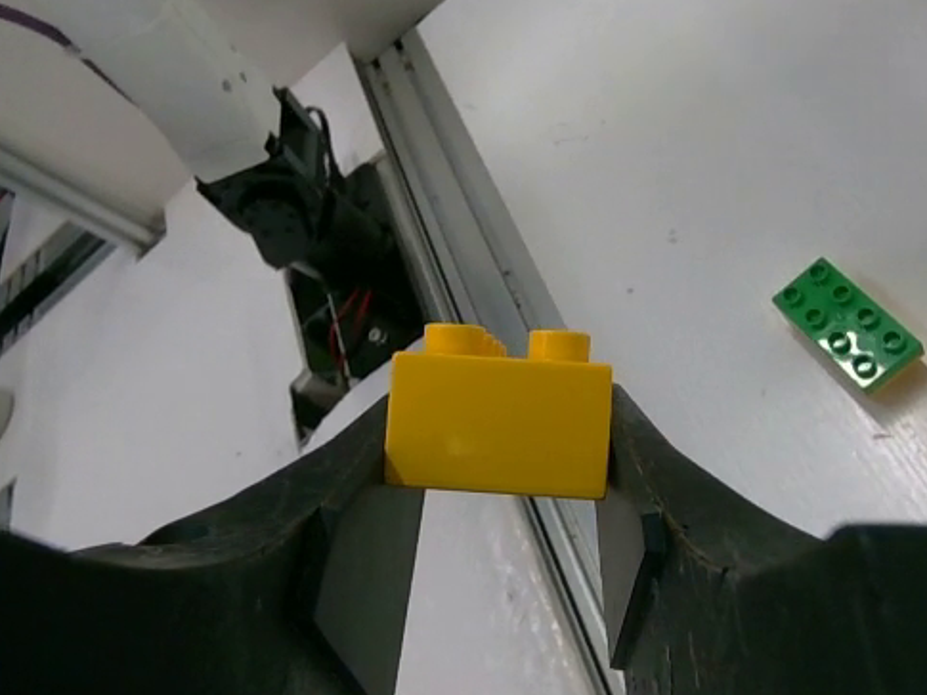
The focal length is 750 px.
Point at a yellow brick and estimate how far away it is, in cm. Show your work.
Pixel: (480, 419)
Edges: (390, 403), (608, 417)
Span in the image = sqrt((608 - 390)**2 + (417 - 403)**2) = 218 px
Actual span ~ 3.1 cm
Depth = focal length * actual span / span in the image = 750 * 3.1 / 218 = 10.7 cm
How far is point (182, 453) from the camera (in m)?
0.61
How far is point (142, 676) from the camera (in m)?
0.05
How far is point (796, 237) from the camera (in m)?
0.40
